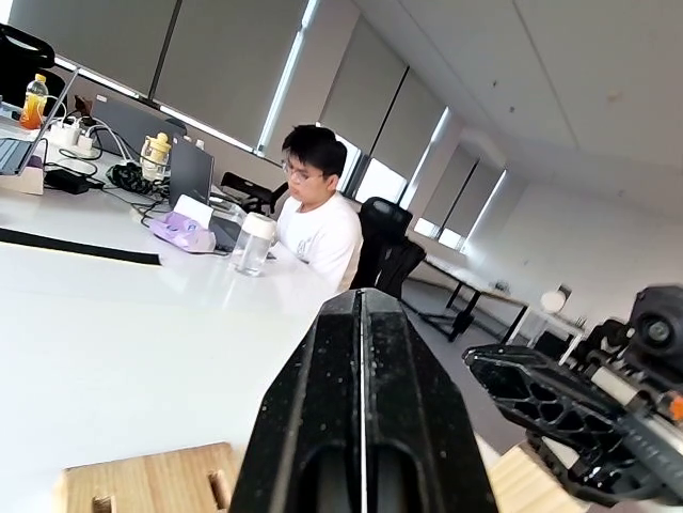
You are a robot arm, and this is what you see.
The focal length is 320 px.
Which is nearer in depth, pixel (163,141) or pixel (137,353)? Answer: Pixel (137,353)
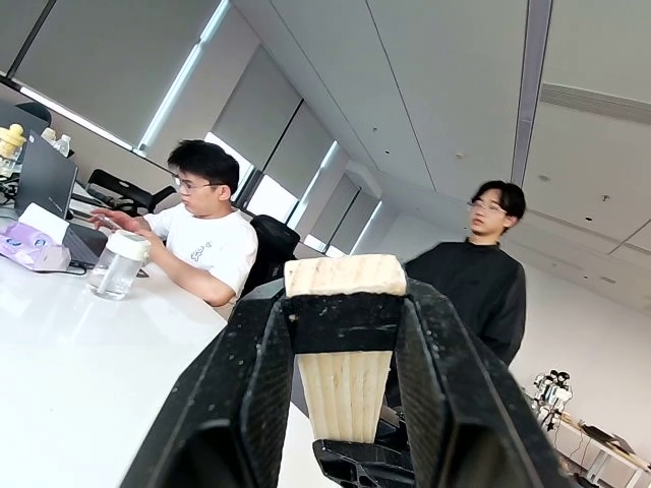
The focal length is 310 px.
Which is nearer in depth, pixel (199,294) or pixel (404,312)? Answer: Pixel (404,312)
